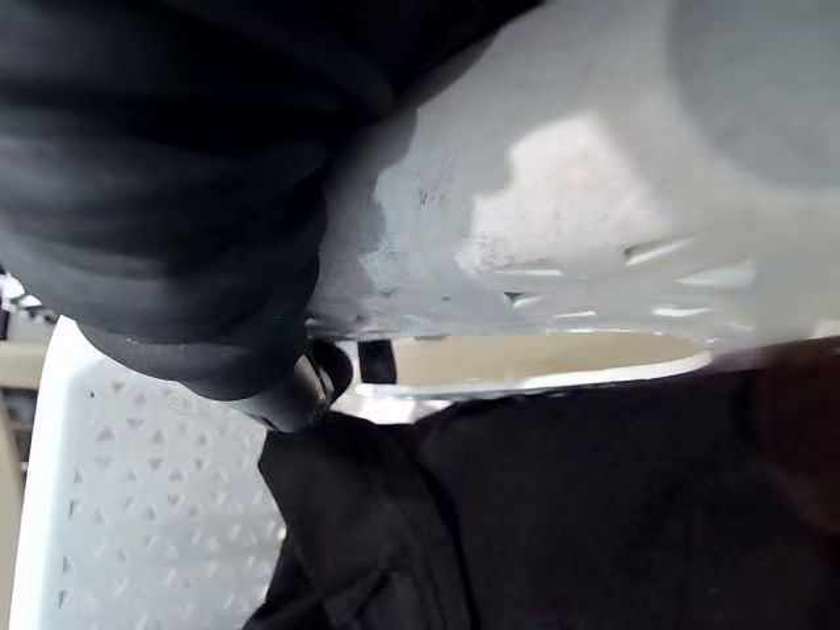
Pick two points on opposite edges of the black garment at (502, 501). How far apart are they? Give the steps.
Real size ~ 14.7 cm
Edges: (277, 501), (794, 501)
Apparent size = 794 - 277 = 517 px
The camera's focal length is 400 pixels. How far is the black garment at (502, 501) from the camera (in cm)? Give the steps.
Depth = focal length * real size / apparent size = 400 * 14.7 / 517 = 11.4 cm
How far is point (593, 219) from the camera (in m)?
0.053
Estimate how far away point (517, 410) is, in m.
0.133
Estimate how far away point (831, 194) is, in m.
0.042
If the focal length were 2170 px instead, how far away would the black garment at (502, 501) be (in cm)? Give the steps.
Depth = focal length * real size / apparent size = 2170 * 14.7 / 517 = 61.7 cm
